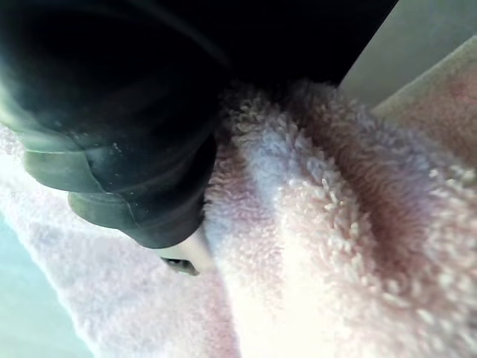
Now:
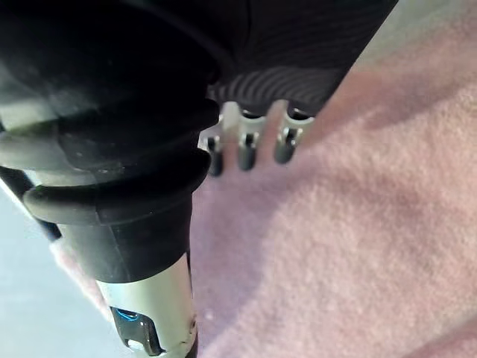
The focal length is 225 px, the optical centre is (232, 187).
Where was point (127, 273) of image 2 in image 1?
on the gripper
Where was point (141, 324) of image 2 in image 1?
moved
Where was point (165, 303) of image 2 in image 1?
moved
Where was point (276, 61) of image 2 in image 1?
on the gripper
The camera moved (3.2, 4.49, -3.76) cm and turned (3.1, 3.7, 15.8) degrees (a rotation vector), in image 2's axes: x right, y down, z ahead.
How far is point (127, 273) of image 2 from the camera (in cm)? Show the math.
Same point in image 1: it moves with the camera, so can't triangulate
Depth ≈ 7.3 cm
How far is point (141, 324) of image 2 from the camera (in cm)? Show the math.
Same point in image 1: it moved, so can't triangulate
Depth ≈ 8.6 cm
